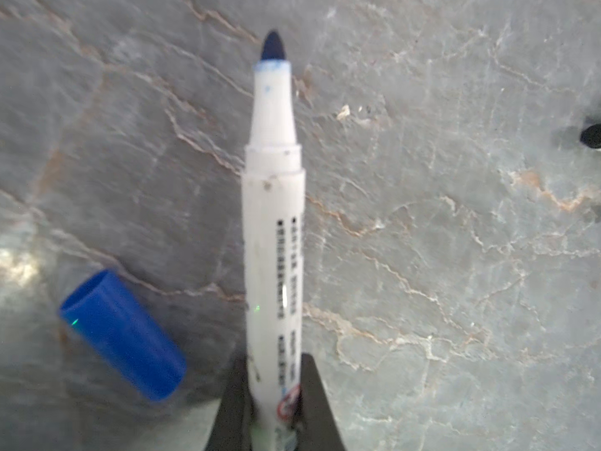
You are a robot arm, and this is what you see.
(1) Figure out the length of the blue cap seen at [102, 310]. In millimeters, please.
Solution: About 39 mm, I think.
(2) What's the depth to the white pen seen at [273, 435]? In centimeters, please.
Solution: Close to 6.7 cm.
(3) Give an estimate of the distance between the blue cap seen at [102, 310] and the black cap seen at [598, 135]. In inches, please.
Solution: Close to 10.3 in.
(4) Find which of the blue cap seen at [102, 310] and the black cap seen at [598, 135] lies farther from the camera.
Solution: My answer is the black cap.
